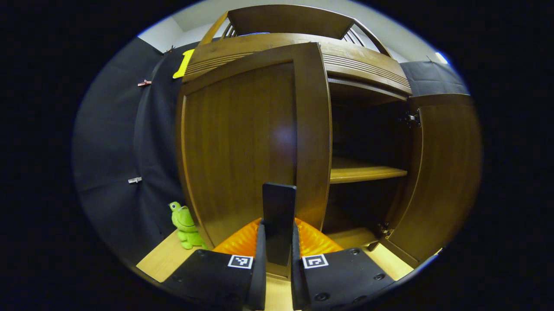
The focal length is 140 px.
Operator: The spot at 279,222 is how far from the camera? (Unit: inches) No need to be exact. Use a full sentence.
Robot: The estimated depth of the spot at 279,222 from the camera is 4 inches.
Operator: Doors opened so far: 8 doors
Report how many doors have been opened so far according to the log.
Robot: 8 doors
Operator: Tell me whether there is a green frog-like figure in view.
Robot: Yes, there is.
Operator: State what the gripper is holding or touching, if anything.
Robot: Possibly a dark upright bar on the door
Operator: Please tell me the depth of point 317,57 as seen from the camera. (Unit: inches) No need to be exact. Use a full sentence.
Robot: The distance from the camera to point 317,57 comes out to 4 inches.
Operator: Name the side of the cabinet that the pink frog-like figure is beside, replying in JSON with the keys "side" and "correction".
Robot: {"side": "left", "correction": "The frog-like figure is green, not pink."}
